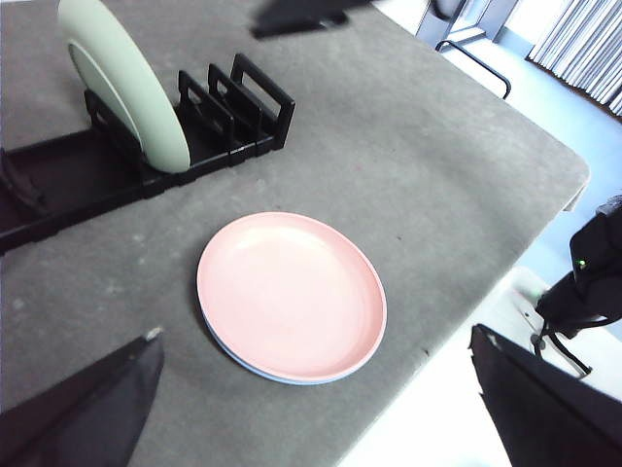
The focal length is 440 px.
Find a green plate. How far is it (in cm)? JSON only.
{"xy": [126, 88], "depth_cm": 37.9}
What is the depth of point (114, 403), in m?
0.10
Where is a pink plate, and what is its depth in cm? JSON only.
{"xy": [292, 297], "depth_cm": 47.9}
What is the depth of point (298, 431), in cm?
39.9
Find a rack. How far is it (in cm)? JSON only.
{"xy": [146, 156], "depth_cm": 46.9}
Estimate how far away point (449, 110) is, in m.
0.85
